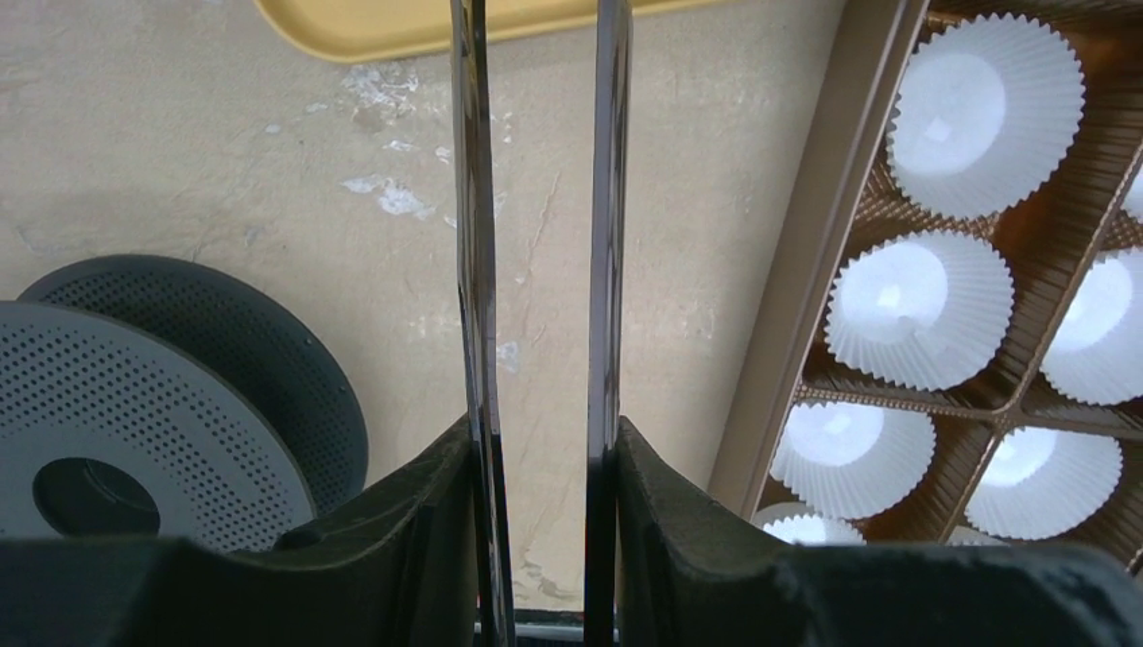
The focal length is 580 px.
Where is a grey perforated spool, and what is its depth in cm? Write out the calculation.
Pixel: (165, 295)
Endpoints: (90, 259), (366, 457)
Apparent span = sqrt((366 - 90)^2 + (457 - 259)^2) = 340 px
Physical span: about 16.4 cm
Distance from the camera = focal length * physical span / apparent span = 580 * 16.4 / 340 = 28.0 cm
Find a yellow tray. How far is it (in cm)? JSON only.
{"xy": [347, 30], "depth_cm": 22.2}
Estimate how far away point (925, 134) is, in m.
0.231
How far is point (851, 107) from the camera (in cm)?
21.2
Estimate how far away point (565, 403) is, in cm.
30.8
